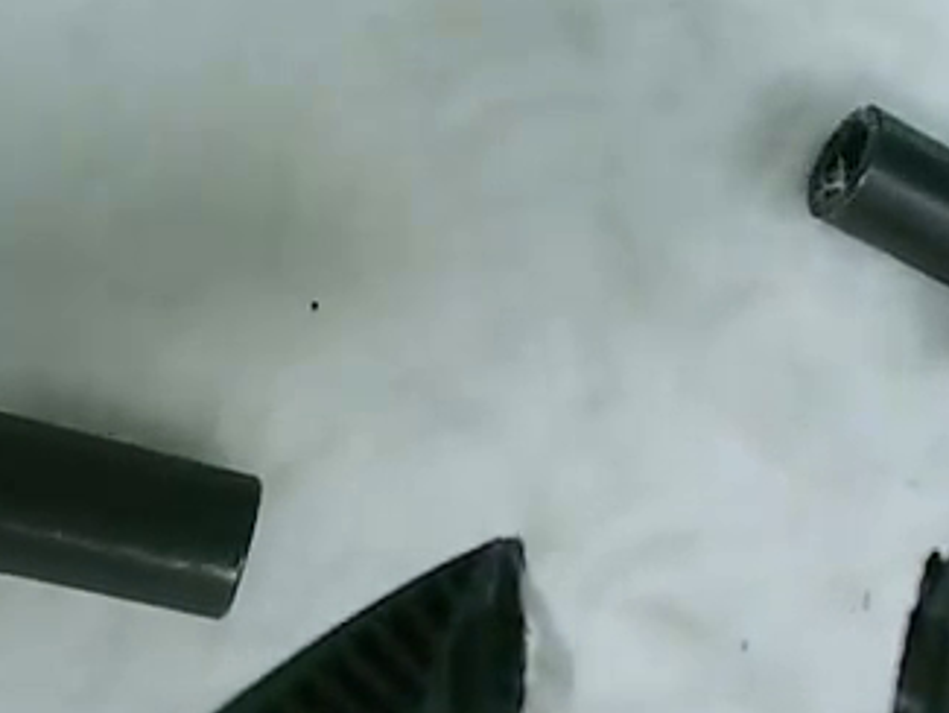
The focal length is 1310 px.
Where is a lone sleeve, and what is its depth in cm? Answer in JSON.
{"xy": [91, 512], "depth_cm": 14.5}
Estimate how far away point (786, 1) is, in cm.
19.0
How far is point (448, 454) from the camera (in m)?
0.17
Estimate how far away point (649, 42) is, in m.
0.18
